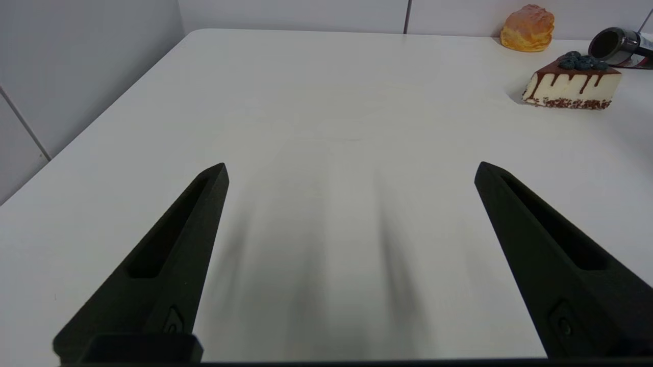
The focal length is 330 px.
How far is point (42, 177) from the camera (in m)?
0.275
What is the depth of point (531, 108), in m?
0.384
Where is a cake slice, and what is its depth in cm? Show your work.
Location: (574, 83)
Edge pixels: (532, 77), (618, 82)
Apparent size = sqrt((618 - 532)^2 + (82 - 77)^2) = 86 px
True size: about 9.1 cm
Distance from the camera = focal length * true size / apparent size = 330 * 9.1 / 86 = 34.9 cm
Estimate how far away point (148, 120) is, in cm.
34.7
